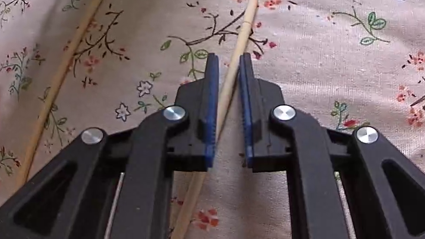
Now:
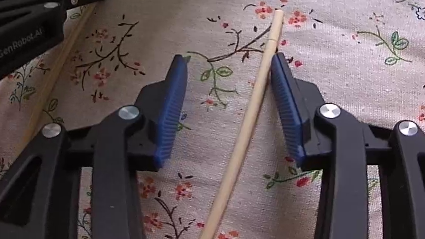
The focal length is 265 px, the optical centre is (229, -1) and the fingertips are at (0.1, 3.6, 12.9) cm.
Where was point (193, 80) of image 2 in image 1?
[172, 63]
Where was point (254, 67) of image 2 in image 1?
[229, 49]
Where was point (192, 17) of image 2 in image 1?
[172, 3]
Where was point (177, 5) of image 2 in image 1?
out of view
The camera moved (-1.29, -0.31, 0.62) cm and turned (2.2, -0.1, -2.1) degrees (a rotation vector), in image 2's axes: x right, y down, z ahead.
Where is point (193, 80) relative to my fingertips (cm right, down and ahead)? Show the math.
Same point in image 1: (172, 63)
Lens distortion: small
Without the rotation = (172, 63) rotated by (-2.2, 0.1, 2.1) degrees = (169, 72)
Shift in x = 169 - 193 = -24 px
Pixels from centre = 169 - 229 = -60 px
Depth = (focal length · move right - pixels from centre · move ahead) / shift = (265 · (-1.29) - (-60) · 0.62) / (-24) = (-341.85 - (-37.2)) / (-24) = -304.65 / (-24) = 12.7 cm
Right of the camera ≈ -1.8 cm
Down from the camera ≈ 4.1 cm
Offset = (right, down, depth) - fingertips = (-1.8, 4.1, 12.7) - (0.1, 3.6, 12.9) = (-1.9, 0.5, -0.2) cm
Between the fingers? yes
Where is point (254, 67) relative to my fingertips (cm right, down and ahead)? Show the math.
Same point in image 1: (229, 49)
Lens distortion: small
Without the rotation = (229, 49) rotated by (-2.2, 0.1, 2.1) degrees = (227, 60)
Shift in x = 227 - 254 = -27 px
Pixels from centre = 227 - 229 = -2 px
Depth = (focal length · move right - pixels from centre · move ahead) / shift = (265 · (-1.29) - (-2) · 0.62) / (-27) = (-341.85 - (-1.24)) / (-27) = -340.61 / (-27) = 12.6 cm
Right of the camera = (x - centre x) · depth / focal length = (254 - 229) · 12.6 / 265 = 1.2 cm
Down from the camera = (y - centre y) · depth / focal length = (67 - (-1)) · 12.6 / 265 = 3.2 cm
Offset = (right, down, depth) - fingertips = (1.2, 3.2, 12.6) - (0.1, 3.6, 12.9) = (1.1, -0.4, -0.3) cm
Between the fingers? yes
